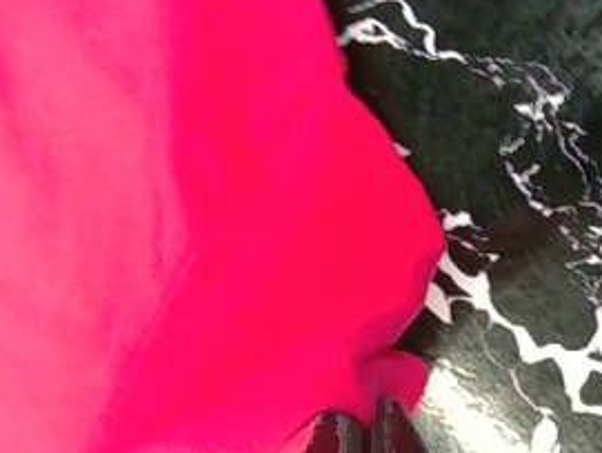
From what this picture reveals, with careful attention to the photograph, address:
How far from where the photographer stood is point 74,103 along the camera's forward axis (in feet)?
0.916

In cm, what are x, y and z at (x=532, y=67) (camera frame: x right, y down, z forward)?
(6.0, -4.1, 22.4)

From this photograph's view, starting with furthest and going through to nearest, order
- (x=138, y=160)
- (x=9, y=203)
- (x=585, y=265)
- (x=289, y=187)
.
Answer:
(x=9, y=203), (x=138, y=160), (x=289, y=187), (x=585, y=265)

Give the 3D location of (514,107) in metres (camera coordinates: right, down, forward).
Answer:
(0.056, -0.031, 0.228)

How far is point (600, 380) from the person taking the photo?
228 mm

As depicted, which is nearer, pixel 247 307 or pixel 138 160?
pixel 247 307

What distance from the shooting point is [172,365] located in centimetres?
25.3

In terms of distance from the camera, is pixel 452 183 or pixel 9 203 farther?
pixel 9 203

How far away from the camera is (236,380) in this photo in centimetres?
23.6

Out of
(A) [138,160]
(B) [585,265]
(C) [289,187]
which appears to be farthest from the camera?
(A) [138,160]

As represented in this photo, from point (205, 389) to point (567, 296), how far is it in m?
0.102

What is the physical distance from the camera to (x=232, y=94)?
10.07 inches

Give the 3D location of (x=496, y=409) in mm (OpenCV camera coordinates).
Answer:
(56, 52, 241)

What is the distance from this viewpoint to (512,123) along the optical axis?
22.8 centimetres

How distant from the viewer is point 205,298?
254 mm

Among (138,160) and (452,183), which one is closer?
(452,183)

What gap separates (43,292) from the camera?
29.7 cm

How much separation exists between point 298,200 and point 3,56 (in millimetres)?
112

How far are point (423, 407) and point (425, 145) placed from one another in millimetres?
76

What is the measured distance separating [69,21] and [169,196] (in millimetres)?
61

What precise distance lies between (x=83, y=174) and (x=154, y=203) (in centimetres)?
2.8

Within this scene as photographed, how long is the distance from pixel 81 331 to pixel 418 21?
0.148m

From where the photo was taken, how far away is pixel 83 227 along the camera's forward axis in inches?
11.24
